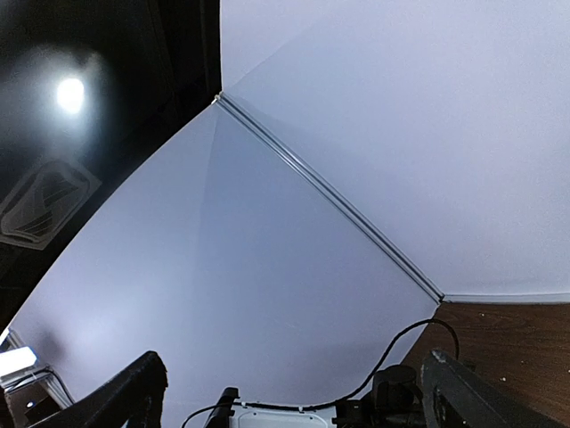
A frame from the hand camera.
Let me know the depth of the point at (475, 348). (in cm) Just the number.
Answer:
54.2
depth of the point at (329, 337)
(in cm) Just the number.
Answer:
78.5
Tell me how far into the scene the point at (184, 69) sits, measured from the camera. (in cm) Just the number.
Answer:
200.5
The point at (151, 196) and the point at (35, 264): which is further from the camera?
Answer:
point at (35, 264)
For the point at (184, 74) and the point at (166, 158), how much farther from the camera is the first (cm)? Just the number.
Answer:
121.4
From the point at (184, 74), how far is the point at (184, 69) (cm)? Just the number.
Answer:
4.4
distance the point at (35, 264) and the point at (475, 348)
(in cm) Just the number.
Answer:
272.5
